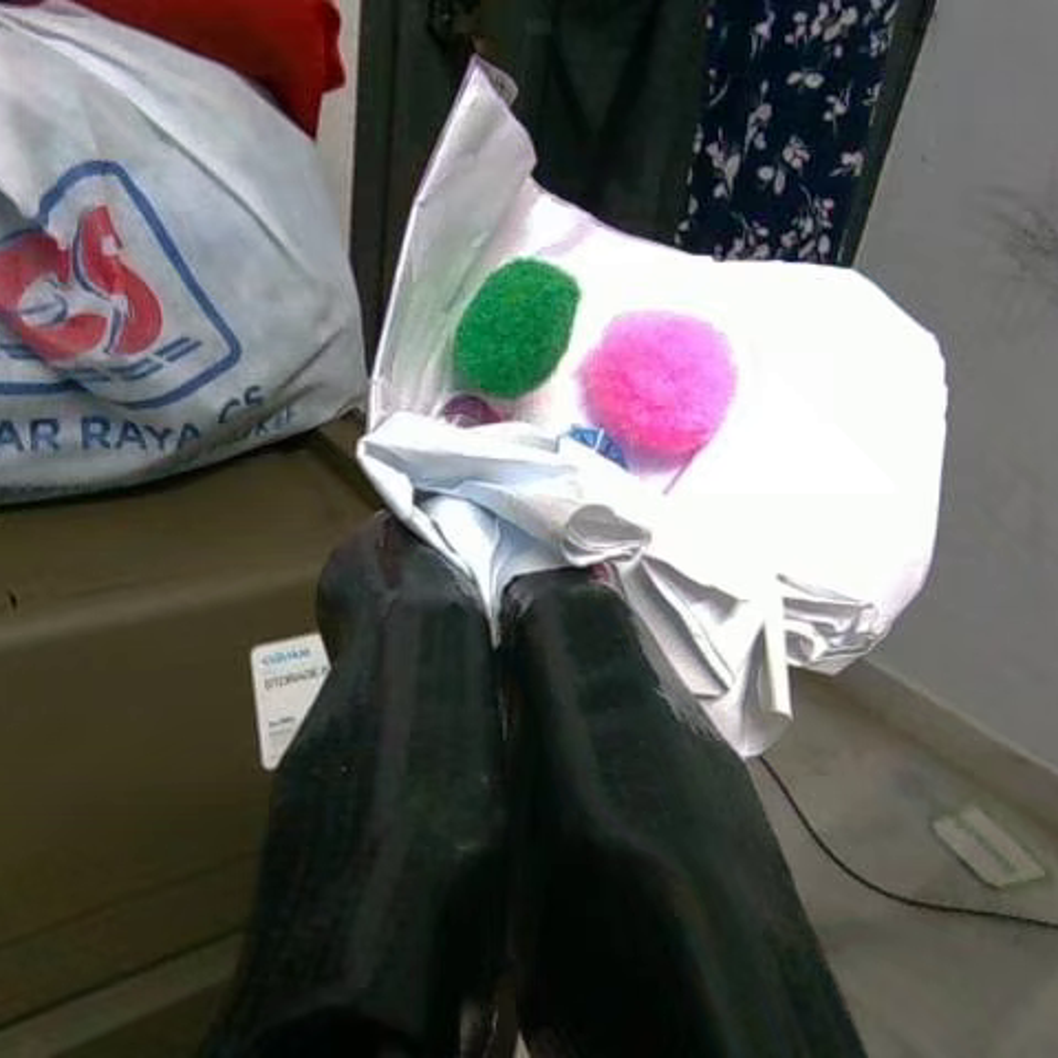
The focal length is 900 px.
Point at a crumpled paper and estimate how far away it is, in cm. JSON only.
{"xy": [818, 452], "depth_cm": 12.0}
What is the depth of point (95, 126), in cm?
38.4
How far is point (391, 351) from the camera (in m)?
0.102
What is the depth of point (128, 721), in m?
0.325
